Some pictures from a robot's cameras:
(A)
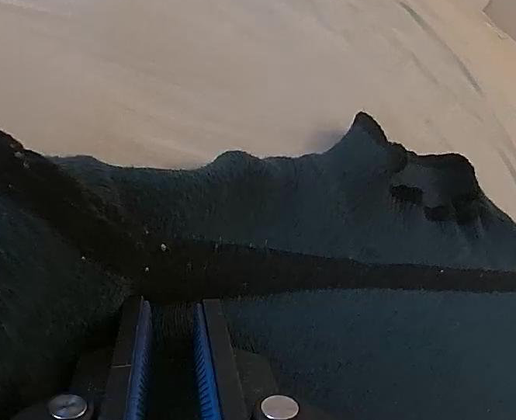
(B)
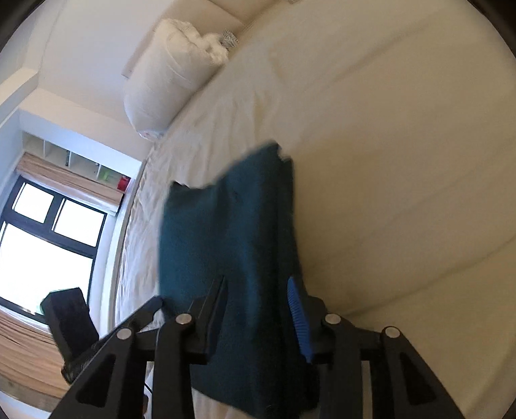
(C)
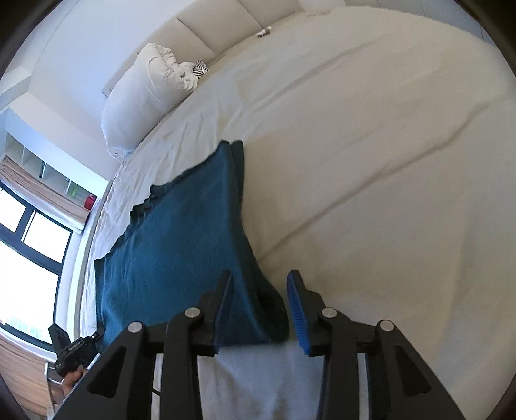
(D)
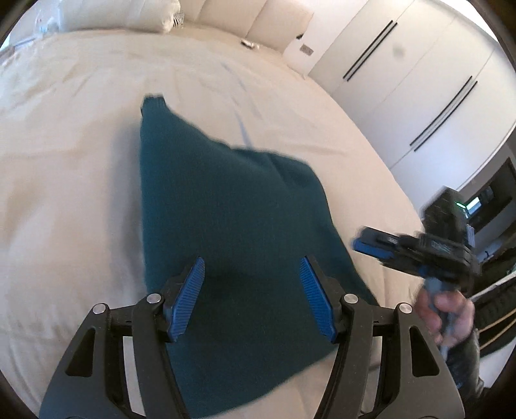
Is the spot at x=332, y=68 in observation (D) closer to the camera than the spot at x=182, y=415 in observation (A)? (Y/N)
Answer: N.
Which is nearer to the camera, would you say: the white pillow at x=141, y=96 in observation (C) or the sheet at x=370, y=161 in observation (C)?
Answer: The sheet.
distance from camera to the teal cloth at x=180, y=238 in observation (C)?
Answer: About 223 mm.
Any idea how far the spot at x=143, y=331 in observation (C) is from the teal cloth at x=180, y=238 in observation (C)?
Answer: About 169 mm.
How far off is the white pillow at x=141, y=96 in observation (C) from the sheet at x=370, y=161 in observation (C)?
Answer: About 1249 mm.
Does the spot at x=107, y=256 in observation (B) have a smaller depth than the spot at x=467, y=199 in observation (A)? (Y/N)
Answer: N.
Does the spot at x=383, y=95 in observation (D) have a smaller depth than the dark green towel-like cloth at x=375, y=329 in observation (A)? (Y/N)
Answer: N.
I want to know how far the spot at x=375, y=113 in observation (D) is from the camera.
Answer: About 1758 mm.
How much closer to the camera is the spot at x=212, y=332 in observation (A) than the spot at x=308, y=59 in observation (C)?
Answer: 208 mm.
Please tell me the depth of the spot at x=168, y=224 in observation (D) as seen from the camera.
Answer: About 136 mm.
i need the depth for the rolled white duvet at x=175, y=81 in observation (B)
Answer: About 894 mm.
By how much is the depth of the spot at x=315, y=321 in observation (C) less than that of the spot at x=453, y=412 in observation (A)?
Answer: 103 mm.
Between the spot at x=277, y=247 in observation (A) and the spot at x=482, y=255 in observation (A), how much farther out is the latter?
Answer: About 93 mm.
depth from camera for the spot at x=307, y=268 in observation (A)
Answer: About 177 mm.
